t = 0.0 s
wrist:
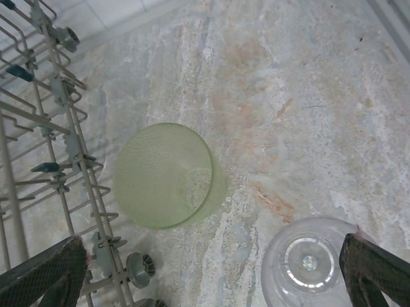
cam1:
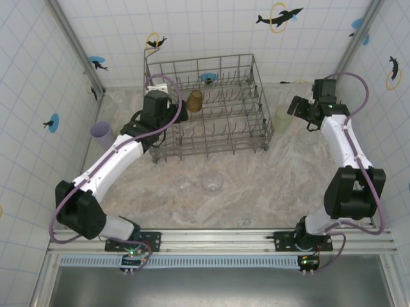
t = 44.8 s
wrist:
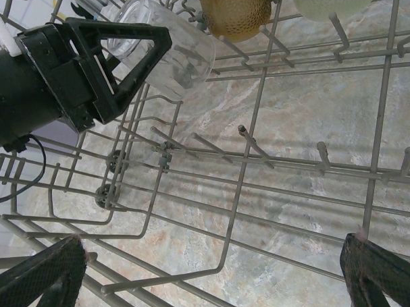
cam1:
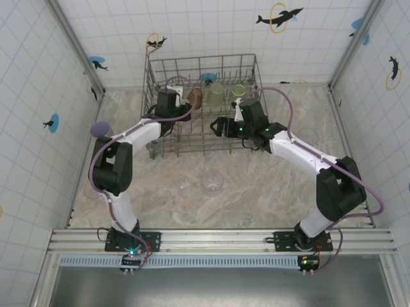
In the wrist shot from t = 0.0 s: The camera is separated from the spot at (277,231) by 10.6 inches.
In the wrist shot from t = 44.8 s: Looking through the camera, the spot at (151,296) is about 6.0 inches away.
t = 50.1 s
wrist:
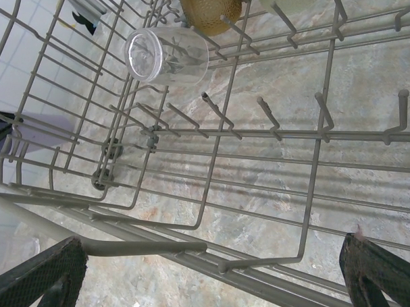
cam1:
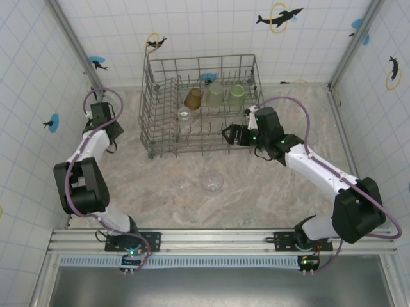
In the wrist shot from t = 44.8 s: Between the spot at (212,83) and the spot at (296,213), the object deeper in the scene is the spot at (212,83).
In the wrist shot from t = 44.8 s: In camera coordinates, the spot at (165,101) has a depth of 15.9 inches.
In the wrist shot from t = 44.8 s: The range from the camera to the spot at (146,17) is 9.1 inches.
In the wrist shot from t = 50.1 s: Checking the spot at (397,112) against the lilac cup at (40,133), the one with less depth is the spot at (397,112).
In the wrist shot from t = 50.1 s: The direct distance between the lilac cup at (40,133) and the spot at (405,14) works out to 17.5 inches.
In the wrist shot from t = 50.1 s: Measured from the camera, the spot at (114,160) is 15.7 inches away.
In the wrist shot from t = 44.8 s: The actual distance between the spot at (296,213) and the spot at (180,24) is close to 8.2 inches.
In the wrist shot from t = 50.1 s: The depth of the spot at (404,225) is 8.2 inches.
